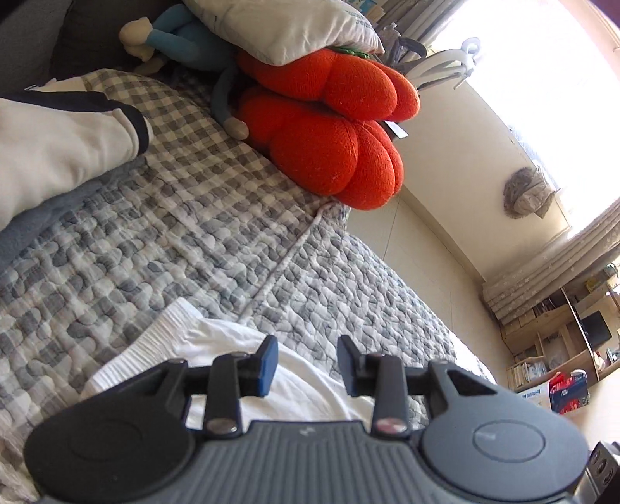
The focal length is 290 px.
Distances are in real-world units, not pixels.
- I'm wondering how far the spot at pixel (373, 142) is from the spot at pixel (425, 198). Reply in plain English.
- Roughly 1.89 m in a straight line.
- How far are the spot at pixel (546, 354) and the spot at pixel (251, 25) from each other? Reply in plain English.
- ~2.75 m
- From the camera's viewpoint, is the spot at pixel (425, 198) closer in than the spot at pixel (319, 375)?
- no
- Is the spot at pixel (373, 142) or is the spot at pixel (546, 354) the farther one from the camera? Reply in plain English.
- The spot at pixel (546, 354) is more distant.
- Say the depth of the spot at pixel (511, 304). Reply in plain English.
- 1.97 m, roughly.
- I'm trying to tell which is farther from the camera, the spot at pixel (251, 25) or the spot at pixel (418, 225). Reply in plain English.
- The spot at pixel (418, 225) is the farther one.
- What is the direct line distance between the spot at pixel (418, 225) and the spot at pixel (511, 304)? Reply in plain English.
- About 1.07 m apart.
